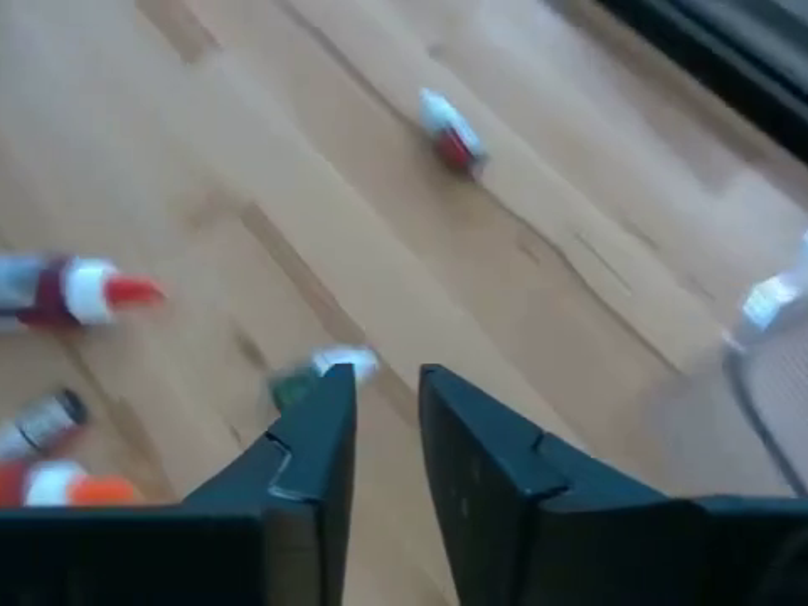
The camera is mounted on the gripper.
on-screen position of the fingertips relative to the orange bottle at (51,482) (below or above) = Above.
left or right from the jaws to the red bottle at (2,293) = Left.
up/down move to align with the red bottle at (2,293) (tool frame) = 3 cm down.
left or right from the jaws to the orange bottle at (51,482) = Left.
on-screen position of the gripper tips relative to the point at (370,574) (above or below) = Above.
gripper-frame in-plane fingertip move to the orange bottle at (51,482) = 13 cm to the left; 9 cm down.
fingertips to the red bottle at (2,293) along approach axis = 14 cm.
